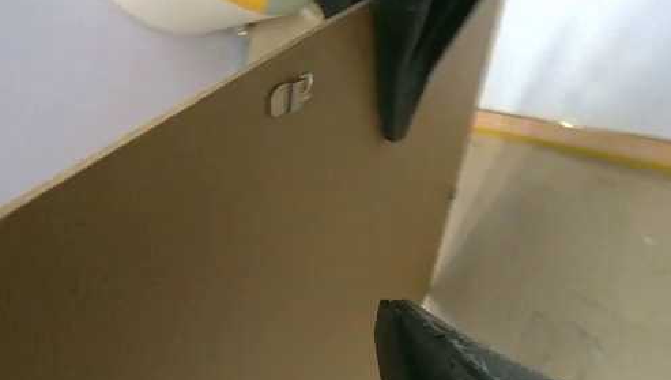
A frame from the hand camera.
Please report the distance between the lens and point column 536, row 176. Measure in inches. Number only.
19.8
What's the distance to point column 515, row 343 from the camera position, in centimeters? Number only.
47.9
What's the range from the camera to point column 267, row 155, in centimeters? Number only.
14.5
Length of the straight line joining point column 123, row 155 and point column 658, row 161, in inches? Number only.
17.3
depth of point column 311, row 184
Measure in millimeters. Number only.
179
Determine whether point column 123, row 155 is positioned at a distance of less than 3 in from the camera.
No.
